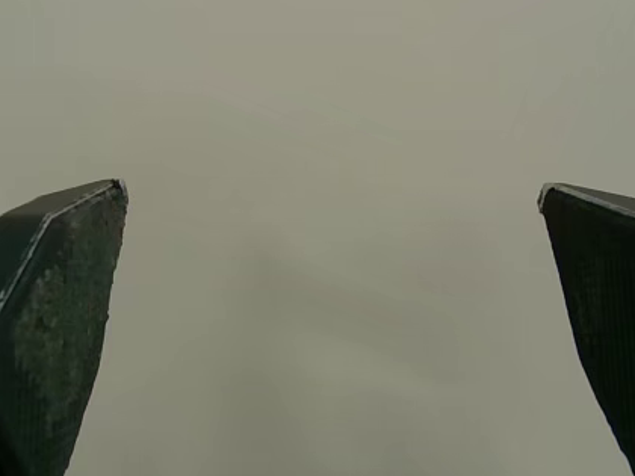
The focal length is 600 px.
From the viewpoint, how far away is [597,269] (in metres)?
0.081

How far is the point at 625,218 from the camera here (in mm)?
75

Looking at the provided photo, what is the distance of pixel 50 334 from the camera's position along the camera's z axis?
67 mm

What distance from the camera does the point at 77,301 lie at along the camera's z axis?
0.075 metres

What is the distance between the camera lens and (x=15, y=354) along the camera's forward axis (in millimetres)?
60

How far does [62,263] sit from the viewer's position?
70mm

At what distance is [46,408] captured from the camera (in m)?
0.066

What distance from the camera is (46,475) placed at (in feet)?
0.217
